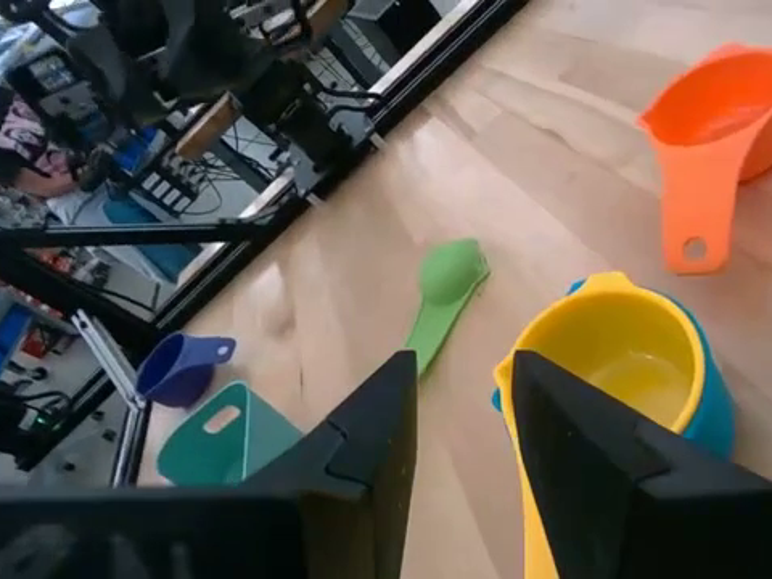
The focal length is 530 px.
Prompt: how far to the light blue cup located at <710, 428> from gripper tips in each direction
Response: 9.0 centimetres right; 5.4 centimetres down; 5.8 centimetres forward.

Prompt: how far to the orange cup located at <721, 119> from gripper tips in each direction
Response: 16.1 centimetres right; 4.1 centimetres up; 22.0 centimetres forward.

